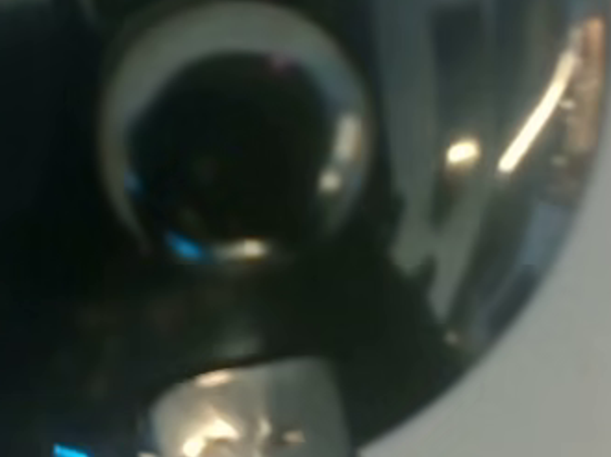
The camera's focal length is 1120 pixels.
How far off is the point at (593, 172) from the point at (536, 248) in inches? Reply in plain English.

Somewhere around 0.7 in.

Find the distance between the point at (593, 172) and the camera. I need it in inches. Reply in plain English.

8.1 in or so.

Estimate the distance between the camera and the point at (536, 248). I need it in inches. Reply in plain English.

About 8.0 in.

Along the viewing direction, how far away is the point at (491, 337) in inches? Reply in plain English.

Around 8.1 in.

